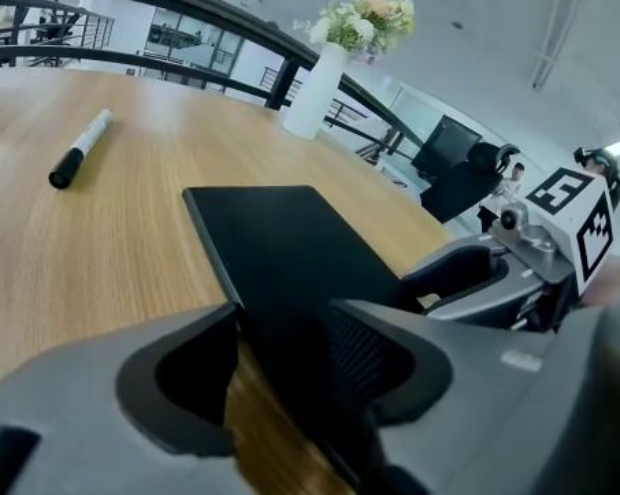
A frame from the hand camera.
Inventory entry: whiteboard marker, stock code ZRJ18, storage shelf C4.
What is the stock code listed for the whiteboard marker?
ZRJ18

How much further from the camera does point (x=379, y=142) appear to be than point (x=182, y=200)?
1.37 metres.

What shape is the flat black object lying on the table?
Rectangular with rounded corners

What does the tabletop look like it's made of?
The tabletop appears to be made of wood or a wood-grain laminate.

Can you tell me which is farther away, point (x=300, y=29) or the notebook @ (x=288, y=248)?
Point (x=300, y=29).

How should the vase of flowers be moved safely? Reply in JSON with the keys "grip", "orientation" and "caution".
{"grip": "hold the body of the vase firmly, not the flowers", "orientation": "keep it upright", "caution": "move slowly so it doesn't tip over"}

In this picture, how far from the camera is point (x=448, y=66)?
2.82 metres.

